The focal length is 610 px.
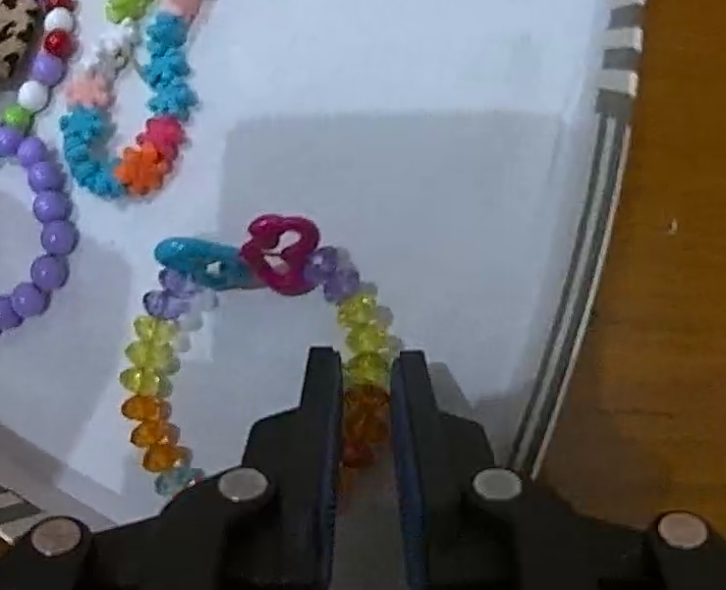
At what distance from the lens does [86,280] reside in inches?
5.83

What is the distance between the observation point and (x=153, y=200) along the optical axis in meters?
0.15

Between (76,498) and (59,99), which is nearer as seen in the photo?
(76,498)

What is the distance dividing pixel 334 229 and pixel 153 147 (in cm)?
5.1

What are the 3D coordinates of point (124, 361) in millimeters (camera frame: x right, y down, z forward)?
(-60, 18, 143)

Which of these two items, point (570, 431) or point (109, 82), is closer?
point (570, 431)

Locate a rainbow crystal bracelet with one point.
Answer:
(149, 377)

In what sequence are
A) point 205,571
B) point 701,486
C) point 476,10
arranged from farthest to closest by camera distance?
1. point 476,10
2. point 701,486
3. point 205,571

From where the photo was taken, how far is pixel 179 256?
12.9 cm

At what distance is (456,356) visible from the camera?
13.6 cm

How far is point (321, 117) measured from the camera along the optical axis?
0.489 ft

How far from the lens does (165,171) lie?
14.7cm

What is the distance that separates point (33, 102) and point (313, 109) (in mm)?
89

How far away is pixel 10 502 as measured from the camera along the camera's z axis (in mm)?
117

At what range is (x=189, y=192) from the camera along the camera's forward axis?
14.9 cm

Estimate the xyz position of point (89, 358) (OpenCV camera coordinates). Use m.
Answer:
(-0.070, 0.018, 0.145)

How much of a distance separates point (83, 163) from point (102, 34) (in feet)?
0.16

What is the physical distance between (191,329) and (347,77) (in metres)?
0.08
